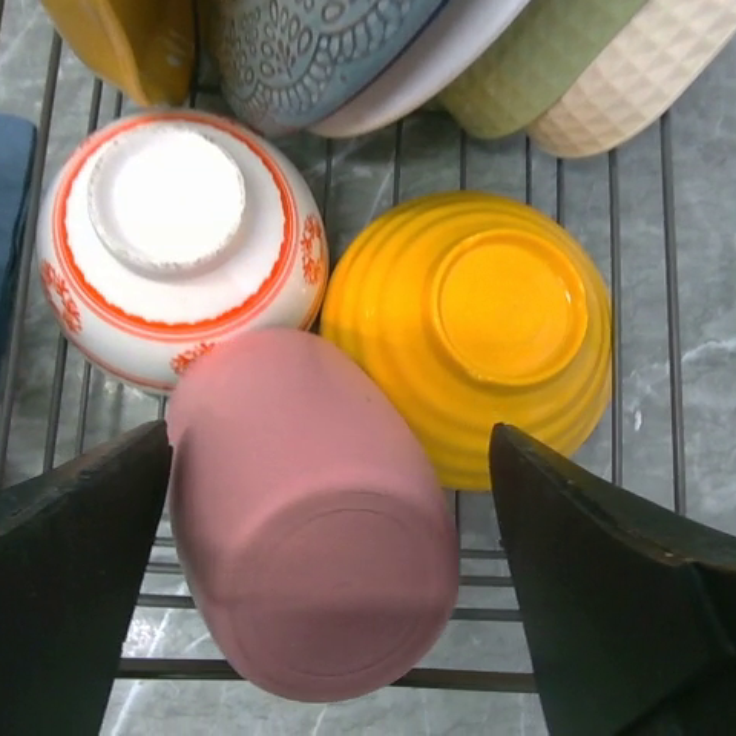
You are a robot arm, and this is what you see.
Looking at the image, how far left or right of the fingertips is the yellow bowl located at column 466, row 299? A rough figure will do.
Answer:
Right: 5 cm
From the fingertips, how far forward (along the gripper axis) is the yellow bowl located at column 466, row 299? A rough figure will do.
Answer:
Approximately 7 cm
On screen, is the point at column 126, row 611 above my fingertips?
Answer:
No
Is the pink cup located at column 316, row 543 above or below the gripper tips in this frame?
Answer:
Below
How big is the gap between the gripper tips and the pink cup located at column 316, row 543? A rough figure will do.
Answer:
Approximately 4 cm
